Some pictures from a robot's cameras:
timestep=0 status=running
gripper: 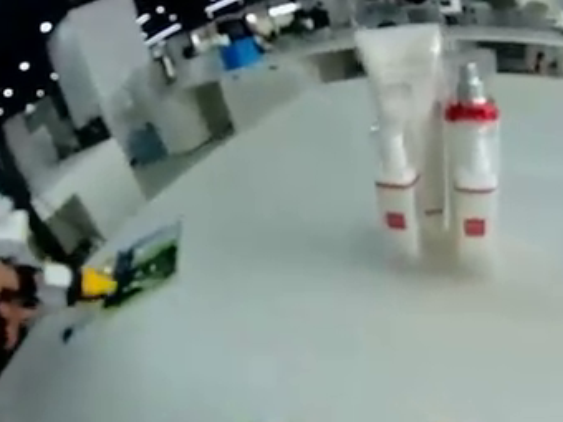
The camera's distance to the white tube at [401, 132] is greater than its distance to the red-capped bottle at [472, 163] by 0.032 m.
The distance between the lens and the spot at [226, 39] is 4.665 m.
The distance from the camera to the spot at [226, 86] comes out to 2.869 m.
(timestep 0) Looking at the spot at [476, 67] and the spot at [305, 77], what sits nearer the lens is the spot at [476, 67].
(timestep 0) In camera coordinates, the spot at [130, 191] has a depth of 1.986 m.
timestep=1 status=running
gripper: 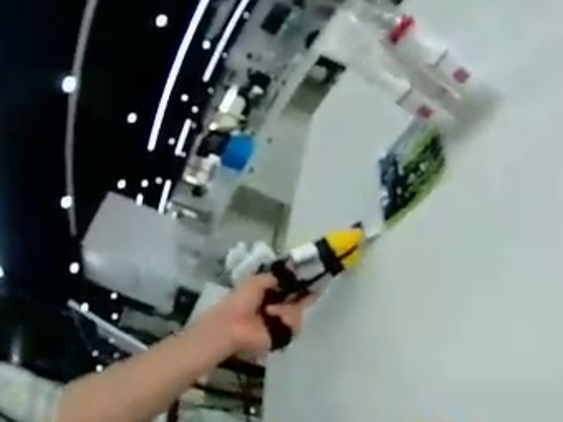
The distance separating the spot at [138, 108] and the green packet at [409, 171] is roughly 5.047 m.
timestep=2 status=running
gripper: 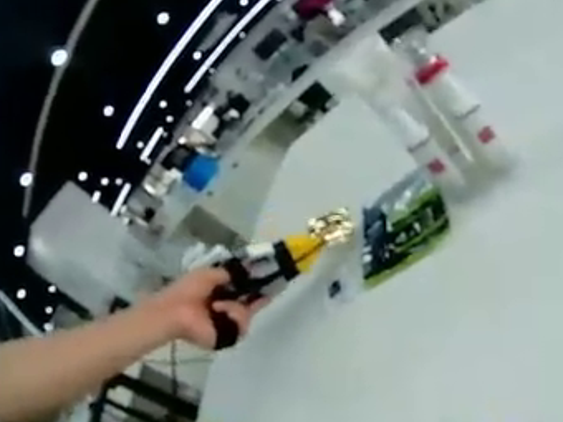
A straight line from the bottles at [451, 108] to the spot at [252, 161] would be 2.559 m long.
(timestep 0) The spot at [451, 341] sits 0.194 m from the camera.
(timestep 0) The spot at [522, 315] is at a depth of 0.187 m.
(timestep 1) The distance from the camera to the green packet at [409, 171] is 0.415 m.
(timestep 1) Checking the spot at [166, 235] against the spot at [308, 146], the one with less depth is the spot at [308, 146].
